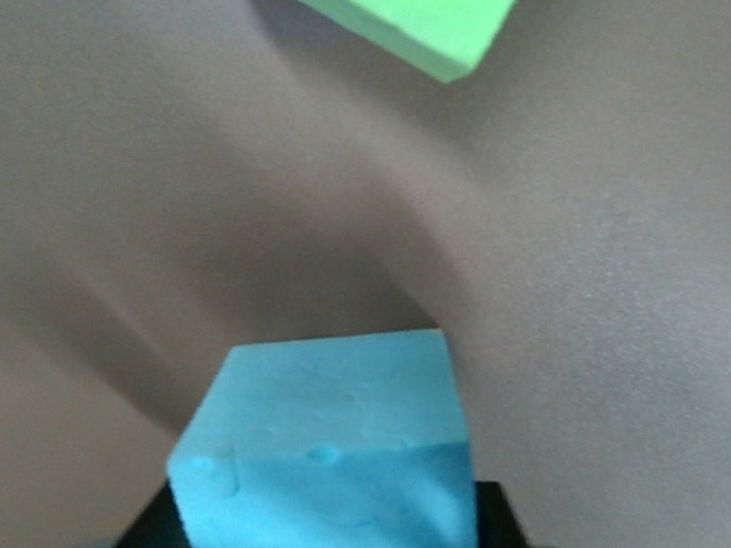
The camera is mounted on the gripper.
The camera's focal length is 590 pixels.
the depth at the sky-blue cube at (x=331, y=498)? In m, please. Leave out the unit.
0.118
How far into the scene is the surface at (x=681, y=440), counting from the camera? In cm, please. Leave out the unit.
17.8
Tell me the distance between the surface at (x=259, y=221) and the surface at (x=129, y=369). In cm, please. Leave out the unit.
6.2
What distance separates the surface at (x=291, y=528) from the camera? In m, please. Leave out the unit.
0.119
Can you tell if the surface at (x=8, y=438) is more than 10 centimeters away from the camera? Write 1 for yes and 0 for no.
1
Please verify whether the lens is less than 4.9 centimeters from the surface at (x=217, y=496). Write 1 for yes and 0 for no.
0
